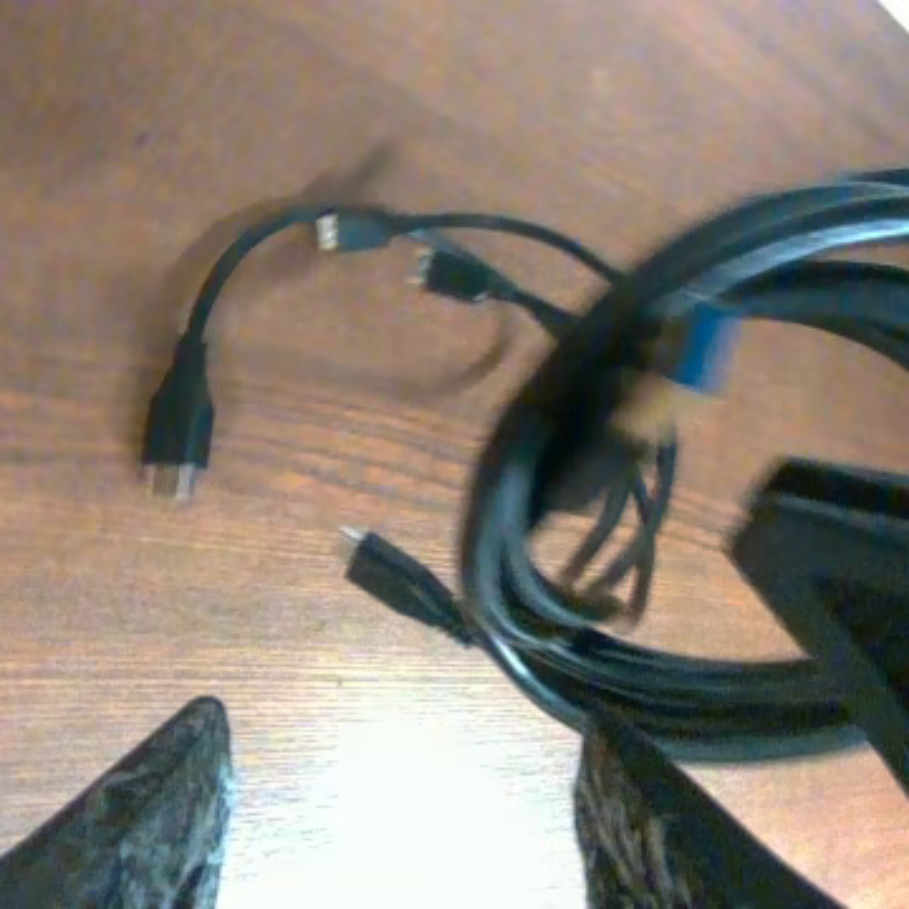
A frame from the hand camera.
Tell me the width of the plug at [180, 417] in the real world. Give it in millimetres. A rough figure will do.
20 mm
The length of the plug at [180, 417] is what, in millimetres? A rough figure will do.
53 mm
